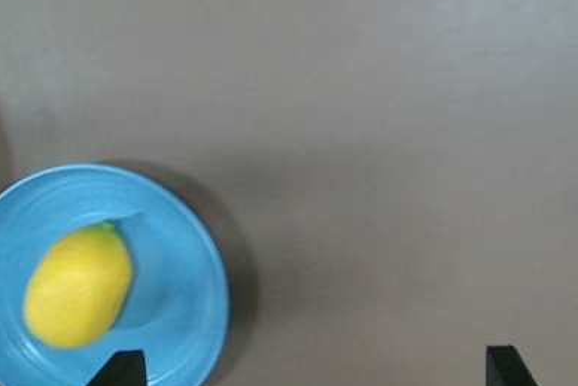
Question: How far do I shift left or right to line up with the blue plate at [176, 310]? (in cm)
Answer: 11.7 cm left

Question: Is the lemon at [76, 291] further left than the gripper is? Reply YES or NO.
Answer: YES

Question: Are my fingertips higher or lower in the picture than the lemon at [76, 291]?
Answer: lower

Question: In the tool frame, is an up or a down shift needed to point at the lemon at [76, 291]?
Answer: down

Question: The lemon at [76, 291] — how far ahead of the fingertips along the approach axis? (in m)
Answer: 0.198 m

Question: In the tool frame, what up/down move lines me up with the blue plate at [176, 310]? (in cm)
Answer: 8.9 cm down

